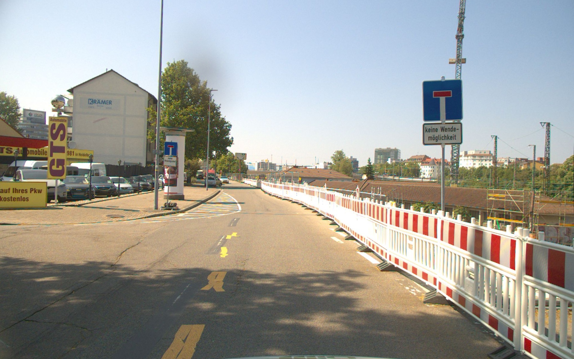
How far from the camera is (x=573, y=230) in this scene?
161 feet

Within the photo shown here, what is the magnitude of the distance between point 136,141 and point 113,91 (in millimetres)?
7333

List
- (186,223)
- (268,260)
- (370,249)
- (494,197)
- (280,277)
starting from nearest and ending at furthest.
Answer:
1. (280,277)
2. (268,260)
3. (370,249)
4. (186,223)
5. (494,197)

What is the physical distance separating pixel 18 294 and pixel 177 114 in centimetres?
6862

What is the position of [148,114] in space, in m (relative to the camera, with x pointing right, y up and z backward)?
(-20.80, 8.56, -70.20)

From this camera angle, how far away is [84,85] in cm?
6744

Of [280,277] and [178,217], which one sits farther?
[178,217]

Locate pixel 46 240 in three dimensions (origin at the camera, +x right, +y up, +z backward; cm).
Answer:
(-592, -146, -1164)

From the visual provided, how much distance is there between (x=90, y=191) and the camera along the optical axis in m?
28.3

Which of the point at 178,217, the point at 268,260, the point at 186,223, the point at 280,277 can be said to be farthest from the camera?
the point at 178,217

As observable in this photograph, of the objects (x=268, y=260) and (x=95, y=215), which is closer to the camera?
(x=268, y=260)

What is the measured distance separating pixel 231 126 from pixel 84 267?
67.2 metres

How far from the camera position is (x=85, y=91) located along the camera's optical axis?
67546 millimetres

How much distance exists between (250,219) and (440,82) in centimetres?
1205

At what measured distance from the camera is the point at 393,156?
7527 millimetres

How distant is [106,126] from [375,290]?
221 ft

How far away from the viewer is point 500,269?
14.9 ft

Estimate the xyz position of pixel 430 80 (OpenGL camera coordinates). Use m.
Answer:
(2.12, 1.41, -7.39)

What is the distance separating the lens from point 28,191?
2008cm

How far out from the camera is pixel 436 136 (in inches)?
291

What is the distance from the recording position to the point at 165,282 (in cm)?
703

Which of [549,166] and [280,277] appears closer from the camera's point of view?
[280,277]

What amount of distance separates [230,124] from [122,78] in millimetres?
16760
